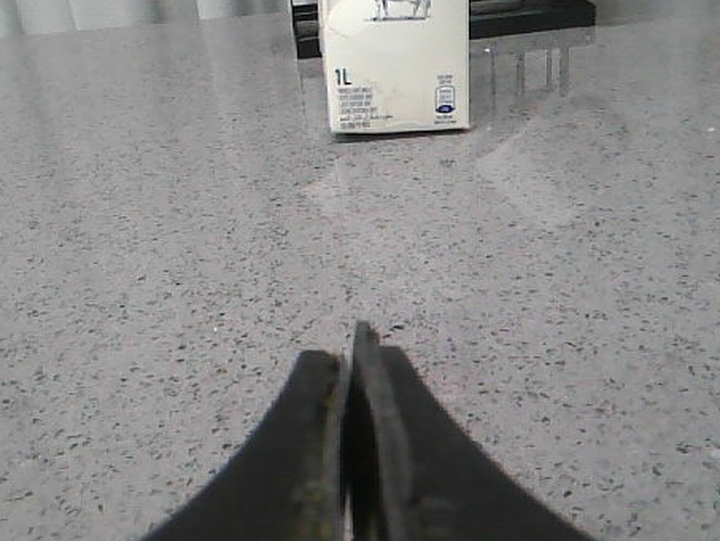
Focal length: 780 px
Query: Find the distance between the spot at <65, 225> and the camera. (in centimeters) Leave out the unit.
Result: 35.8
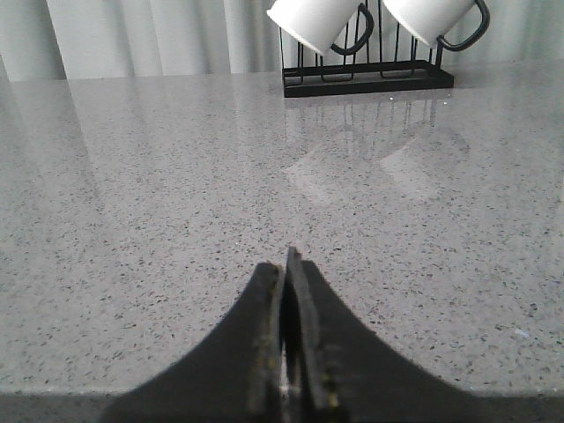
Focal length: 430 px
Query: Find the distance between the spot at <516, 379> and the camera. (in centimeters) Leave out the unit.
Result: 17.3
